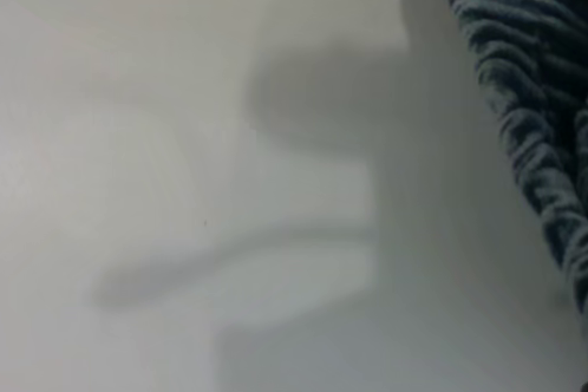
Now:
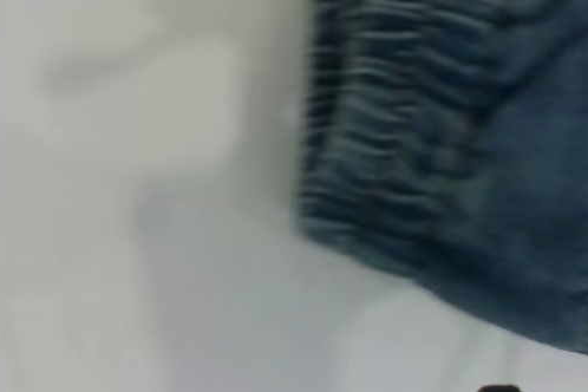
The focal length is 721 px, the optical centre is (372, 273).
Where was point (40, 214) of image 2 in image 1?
out of view
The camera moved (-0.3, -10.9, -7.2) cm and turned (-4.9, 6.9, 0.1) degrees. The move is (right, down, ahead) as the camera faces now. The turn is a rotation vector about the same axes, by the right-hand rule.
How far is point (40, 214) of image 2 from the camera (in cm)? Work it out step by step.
Same point in image 1: out of view, so can't triangulate
Depth by eye ≈ 23.4 cm
